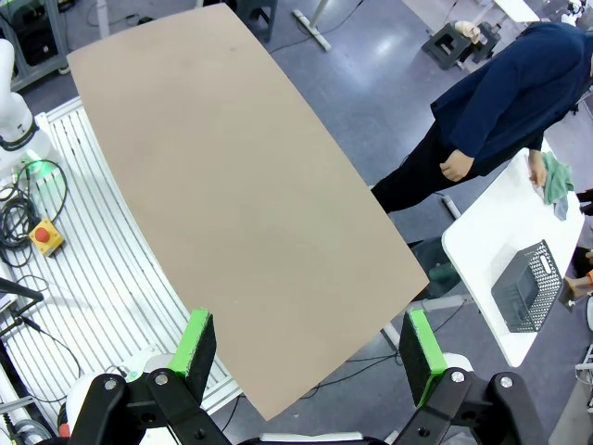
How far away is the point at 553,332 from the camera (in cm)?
230.7

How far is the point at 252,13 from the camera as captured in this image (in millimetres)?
2122

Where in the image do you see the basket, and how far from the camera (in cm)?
[528,288], 107.9 cm

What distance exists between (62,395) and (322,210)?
879mm

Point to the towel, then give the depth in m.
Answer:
(555, 179), 1.317 m

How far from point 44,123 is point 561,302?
386.9 centimetres

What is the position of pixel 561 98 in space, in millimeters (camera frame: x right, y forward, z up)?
(794, 727, 394)

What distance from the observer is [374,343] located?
1770 millimetres

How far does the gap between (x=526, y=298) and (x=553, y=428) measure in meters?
2.40

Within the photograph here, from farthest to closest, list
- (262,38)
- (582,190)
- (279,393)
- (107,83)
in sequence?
(582,190) → (262,38) → (107,83) → (279,393)

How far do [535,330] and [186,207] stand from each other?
3.768 ft

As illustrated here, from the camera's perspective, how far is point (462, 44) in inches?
99.34

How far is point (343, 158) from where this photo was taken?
3.156 feet

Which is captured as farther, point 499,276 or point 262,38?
point 262,38

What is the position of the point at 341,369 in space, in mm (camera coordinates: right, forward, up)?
(230, 1670, -740)

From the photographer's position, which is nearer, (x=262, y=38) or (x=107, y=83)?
(x=107, y=83)

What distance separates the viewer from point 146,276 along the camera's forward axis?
2.724 ft

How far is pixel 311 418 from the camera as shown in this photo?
1.54 metres

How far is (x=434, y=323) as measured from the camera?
1930mm
